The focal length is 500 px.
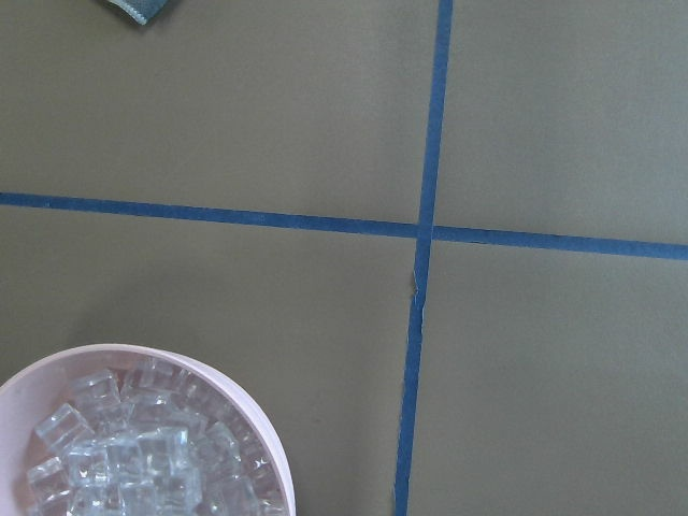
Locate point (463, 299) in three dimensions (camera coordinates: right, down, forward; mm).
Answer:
(82, 30, 344)

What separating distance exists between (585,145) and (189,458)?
1.079 ft

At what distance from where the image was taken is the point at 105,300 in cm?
37.5

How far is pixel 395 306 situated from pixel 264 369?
103mm

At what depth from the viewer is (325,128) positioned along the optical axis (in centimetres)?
36.4

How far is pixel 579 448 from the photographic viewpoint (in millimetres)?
329

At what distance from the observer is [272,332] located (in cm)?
35.8

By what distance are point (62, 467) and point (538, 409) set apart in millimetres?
315

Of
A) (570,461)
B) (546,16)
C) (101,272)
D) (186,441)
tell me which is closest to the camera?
(186,441)

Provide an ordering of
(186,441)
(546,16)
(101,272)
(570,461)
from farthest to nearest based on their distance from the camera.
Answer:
(101,272)
(546,16)
(570,461)
(186,441)

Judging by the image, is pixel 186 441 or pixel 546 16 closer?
pixel 186 441

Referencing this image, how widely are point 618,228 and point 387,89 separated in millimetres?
187

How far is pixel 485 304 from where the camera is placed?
1.123ft

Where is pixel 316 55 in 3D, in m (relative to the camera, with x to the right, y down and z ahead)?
(-0.021, -0.149, 0.369)

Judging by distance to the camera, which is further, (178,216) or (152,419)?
(178,216)

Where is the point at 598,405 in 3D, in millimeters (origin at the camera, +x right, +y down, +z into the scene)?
(168, 99, 330)

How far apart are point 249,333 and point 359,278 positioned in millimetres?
89

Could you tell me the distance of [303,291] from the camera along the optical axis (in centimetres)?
35.8

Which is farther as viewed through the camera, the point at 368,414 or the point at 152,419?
the point at 368,414

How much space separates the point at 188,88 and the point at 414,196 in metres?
0.19

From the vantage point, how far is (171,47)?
383mm

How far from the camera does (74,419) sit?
0.32 meters

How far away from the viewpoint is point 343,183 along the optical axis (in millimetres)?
360
